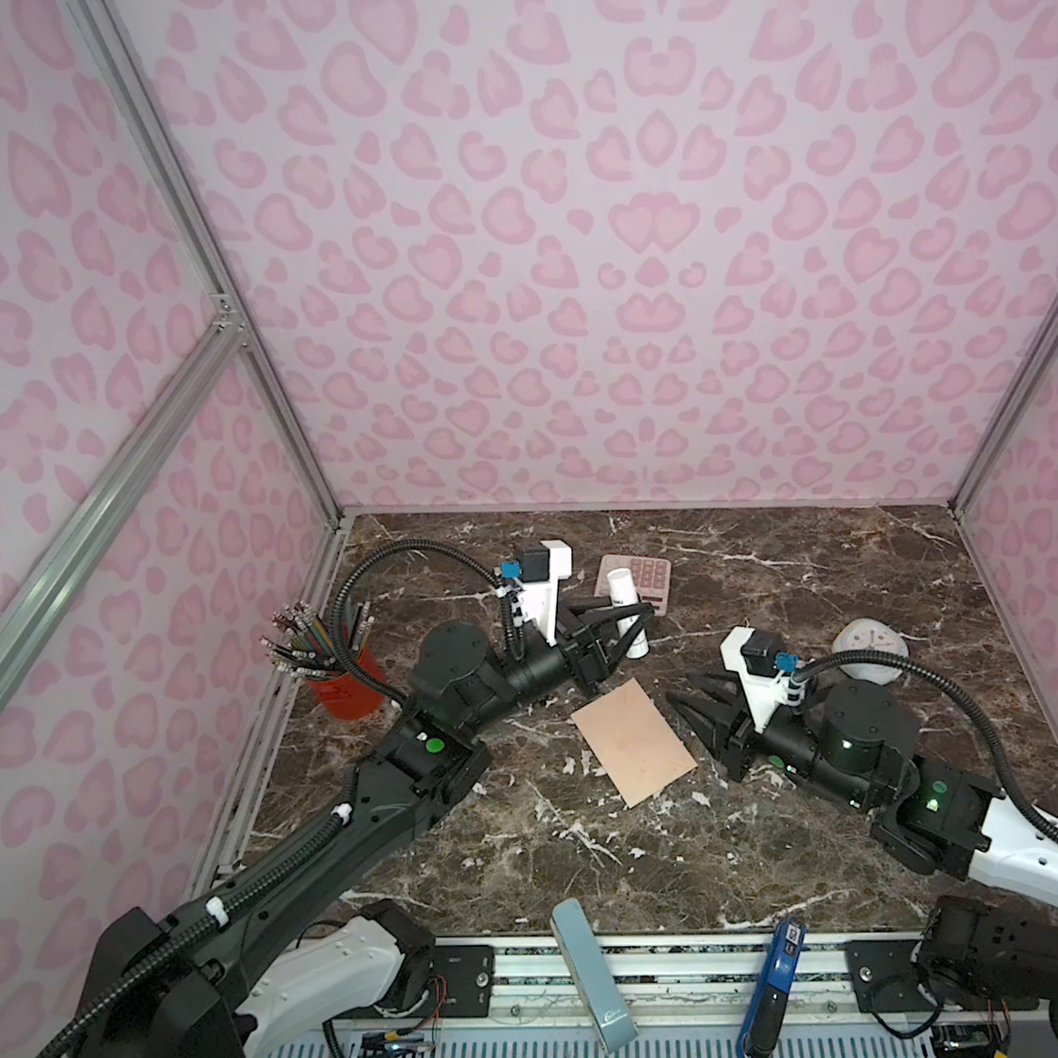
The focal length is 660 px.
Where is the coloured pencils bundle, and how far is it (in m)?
(300, 642), 0.860 m
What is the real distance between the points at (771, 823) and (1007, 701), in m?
0.413
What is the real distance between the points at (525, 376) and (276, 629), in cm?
53.0
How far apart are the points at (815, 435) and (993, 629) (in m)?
0.429
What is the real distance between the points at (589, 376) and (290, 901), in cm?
83.6
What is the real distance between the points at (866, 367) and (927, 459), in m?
0.251
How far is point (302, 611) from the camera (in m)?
0.858
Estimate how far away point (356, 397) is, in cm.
108.7
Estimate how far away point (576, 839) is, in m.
0.853
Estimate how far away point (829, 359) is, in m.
1.042
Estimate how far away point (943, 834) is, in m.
0.515
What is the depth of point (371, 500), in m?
1.265
